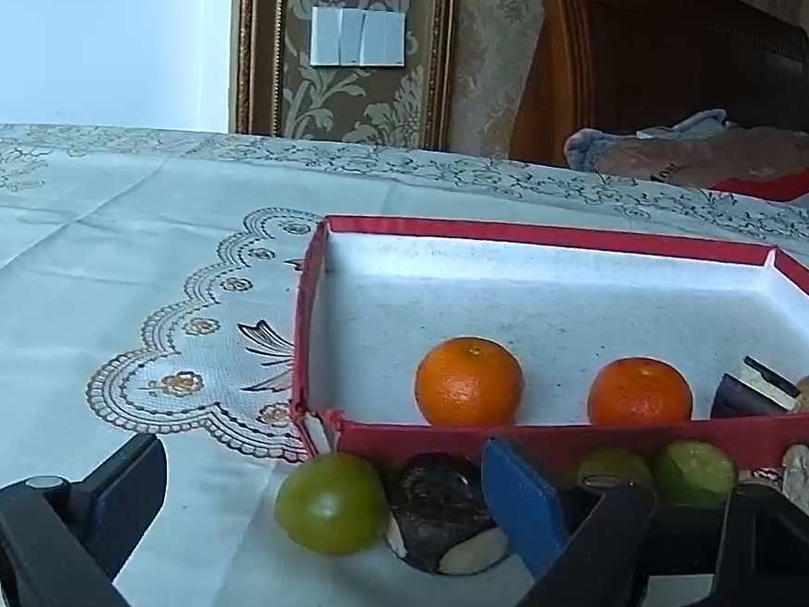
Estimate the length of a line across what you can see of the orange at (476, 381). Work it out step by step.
Actual span ~ 4.3 cm
Edge pixels: (415, 381), (522, 381)
Span in the image = 522 - 415 = 107 px
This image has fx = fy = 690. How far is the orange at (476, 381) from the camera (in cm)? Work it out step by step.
Depth = focal length * actual span / span in the image = 690 * 4.3 / 107 = 27.7 cm
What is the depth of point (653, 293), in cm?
39.9
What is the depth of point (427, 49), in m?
1.12
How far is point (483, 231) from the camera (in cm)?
40.0
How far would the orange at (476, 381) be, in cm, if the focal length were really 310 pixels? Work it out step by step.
Depth = focal length * actual span / span in the image = 310 * 4.3 / 107 = 12.5 cm
